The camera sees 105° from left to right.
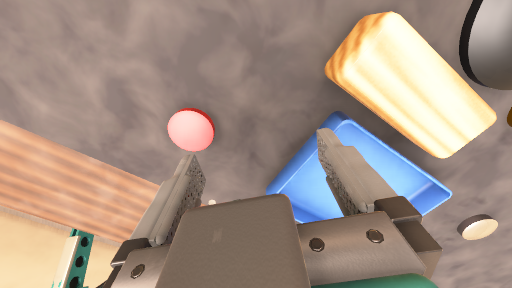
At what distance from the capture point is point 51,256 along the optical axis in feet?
3.983

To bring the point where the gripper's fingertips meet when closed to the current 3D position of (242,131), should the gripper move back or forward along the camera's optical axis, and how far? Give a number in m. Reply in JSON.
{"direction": "forward", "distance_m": 0.035}

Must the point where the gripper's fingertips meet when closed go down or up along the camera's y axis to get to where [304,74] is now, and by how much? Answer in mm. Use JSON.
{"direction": "up", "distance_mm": 69}

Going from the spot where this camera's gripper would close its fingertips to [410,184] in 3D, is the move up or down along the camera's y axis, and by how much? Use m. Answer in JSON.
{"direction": "down", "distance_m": 0.037}

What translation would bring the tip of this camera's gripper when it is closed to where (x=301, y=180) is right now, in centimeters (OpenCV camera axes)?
(5.0, 3.1, 6.3)

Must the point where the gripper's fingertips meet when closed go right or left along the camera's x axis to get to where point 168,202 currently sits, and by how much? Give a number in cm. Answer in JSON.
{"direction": "left", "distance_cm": 5.1}

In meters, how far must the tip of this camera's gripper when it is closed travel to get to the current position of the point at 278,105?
0.054

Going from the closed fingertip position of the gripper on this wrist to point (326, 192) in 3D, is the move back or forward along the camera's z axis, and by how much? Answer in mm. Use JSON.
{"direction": "forward", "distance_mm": 73}

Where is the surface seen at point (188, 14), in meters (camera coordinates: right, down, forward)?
(-0.050, -0.096, 0.145)

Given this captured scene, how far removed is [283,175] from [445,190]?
173 millimetres

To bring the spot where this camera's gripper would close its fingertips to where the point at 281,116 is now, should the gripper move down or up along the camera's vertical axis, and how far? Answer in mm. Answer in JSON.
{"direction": "up", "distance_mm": 36}

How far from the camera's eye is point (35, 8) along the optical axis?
142mm

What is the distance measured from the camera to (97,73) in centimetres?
16.4

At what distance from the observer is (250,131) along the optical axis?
7.61 inches

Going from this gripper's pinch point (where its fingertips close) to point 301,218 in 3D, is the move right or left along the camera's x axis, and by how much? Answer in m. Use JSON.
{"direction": "right", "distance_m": 0.051}

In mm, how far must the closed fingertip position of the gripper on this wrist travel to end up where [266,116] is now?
46

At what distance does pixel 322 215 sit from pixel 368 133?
13.0 centimetres

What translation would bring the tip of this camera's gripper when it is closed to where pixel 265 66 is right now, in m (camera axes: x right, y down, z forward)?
(0.007, -0.075, 0.006)

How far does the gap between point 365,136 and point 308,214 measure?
113mm

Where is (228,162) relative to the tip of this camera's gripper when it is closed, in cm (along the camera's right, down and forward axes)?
(-3.1, 1.0, 5.3)
